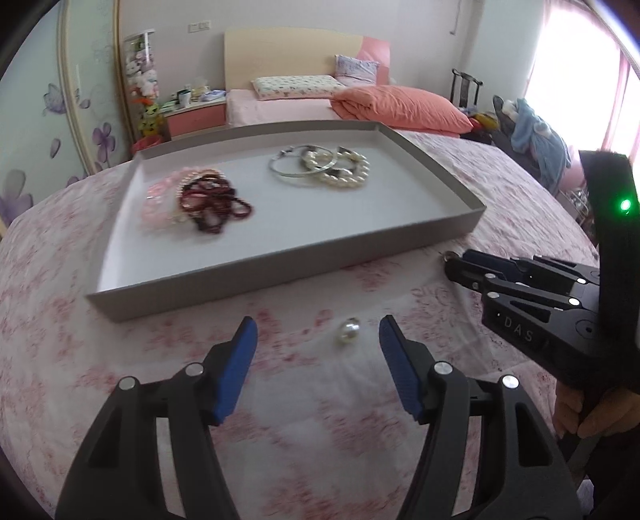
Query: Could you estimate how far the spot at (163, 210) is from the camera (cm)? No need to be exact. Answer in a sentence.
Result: Measured from the camera, the spot at (163, 210) is 19 cm away.
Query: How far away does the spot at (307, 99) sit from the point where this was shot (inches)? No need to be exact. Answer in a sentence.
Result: The range from the camera to the spot at (307, 99) is 56 in.
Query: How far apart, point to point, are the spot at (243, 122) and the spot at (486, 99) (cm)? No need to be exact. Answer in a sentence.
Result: The 3D distance between the spot at (243, 122) and the spot at (486, 99) comes to 258 cm.
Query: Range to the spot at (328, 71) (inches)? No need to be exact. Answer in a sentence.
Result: Looking through the camera, the spot at (328, 71) is about 65 in away.
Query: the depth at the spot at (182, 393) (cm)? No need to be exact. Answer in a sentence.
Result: Seen from the camera, the spot at (182, 393) lies at a depth of 6 cm.
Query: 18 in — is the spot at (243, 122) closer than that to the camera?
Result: no
